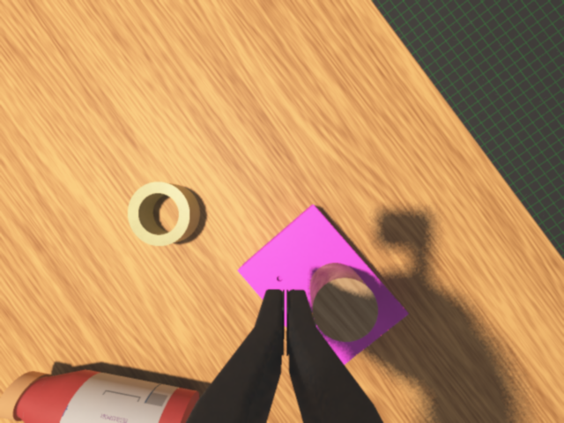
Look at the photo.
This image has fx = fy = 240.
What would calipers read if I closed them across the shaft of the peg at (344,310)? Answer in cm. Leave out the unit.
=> 3.6
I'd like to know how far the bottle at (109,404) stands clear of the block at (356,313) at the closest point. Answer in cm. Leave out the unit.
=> 9.3
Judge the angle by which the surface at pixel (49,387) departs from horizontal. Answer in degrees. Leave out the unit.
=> 68
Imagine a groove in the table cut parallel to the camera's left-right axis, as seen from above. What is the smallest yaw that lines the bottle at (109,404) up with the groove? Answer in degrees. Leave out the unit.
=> 8
